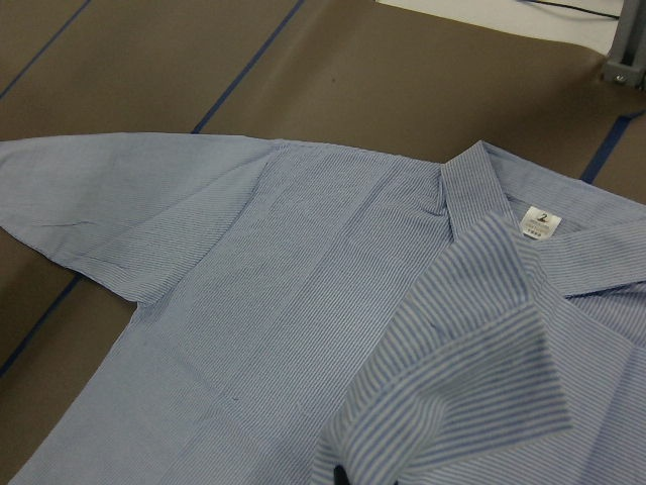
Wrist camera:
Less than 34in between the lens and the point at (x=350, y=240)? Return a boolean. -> True
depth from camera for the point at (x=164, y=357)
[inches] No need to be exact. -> 17in.
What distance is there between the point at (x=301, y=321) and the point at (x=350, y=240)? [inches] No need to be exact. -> 3in.
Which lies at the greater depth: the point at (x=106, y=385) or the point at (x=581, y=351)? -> The point at (x=106, y=385).
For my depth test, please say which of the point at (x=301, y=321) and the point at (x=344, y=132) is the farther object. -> The point at (x=344, y=132).
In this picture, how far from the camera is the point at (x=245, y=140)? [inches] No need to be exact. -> 20in.
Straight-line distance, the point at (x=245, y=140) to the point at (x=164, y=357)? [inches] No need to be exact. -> 10in.
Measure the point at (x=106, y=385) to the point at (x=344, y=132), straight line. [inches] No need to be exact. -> 13in.
